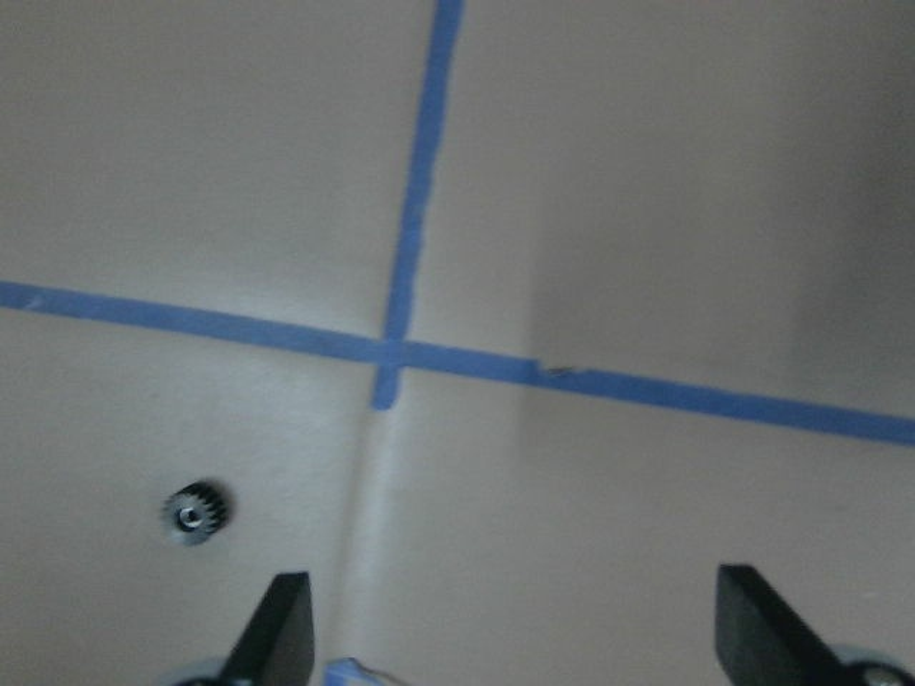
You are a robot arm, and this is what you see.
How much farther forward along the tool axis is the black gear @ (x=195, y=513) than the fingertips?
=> around 9.8cm
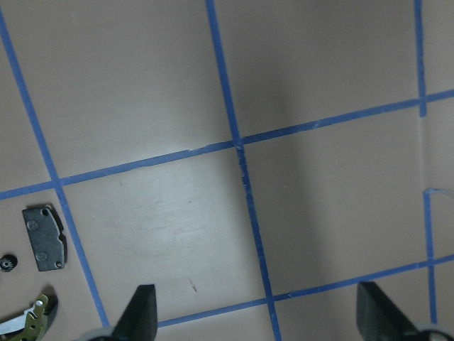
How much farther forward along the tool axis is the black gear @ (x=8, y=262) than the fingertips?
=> around 26.9cm
